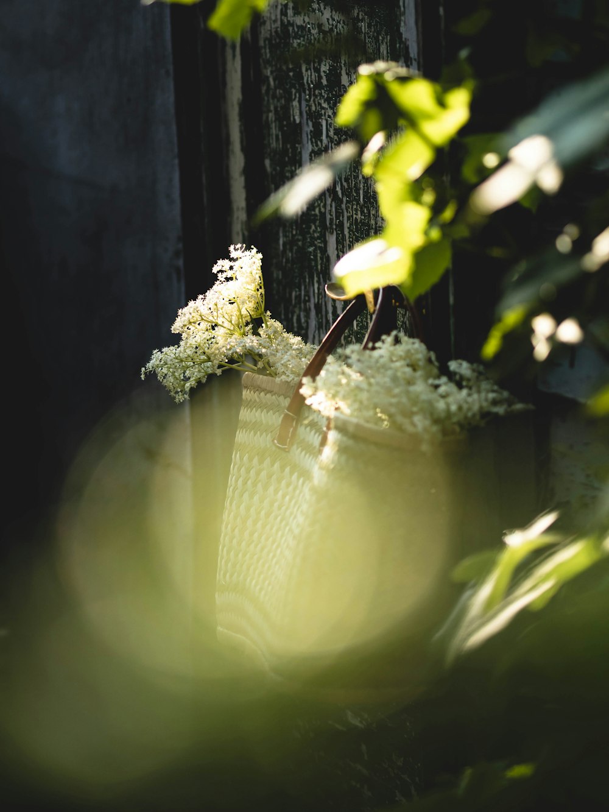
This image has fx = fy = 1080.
> how far away is the woven basket bag from the camera in this shot
Use cm. A rough figure will do. Reply in plain English.
The z-distance from the camera to the woven basket bag is 114 cm.
> Is the distance from the camera to the green leaf at (308,183) smaller than the distance from the camera to the white elderflower cluster at (408,390)? (yes/no)
yes
> With the point at (586,664) as zero, what's the depth of the point at (501,42), in cm? A rough figure will do. Reply in plain English.
In this image, the point at (501,42) is behind the point at (586,664) by roughly 25 cm.
